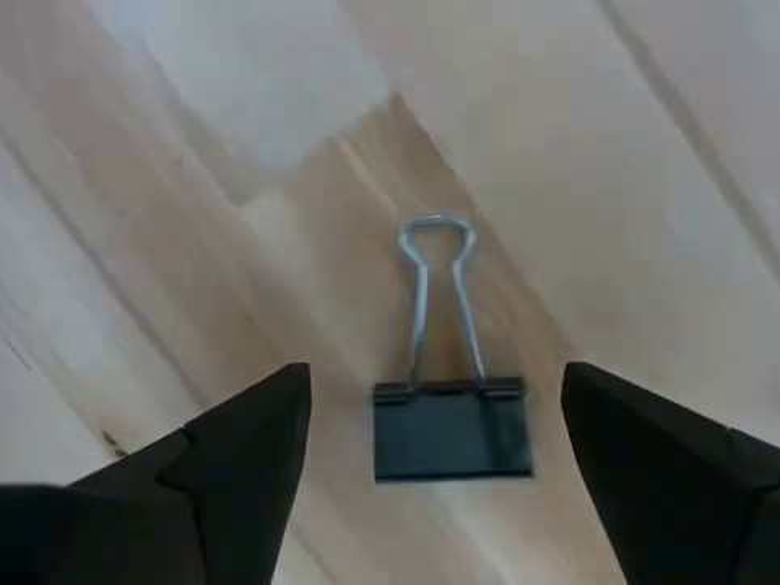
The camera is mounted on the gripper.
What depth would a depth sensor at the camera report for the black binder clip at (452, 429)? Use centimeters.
11.4
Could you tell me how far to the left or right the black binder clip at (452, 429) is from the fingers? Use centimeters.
right 0.3
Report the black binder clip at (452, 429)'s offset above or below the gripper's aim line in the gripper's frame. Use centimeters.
down 1.1
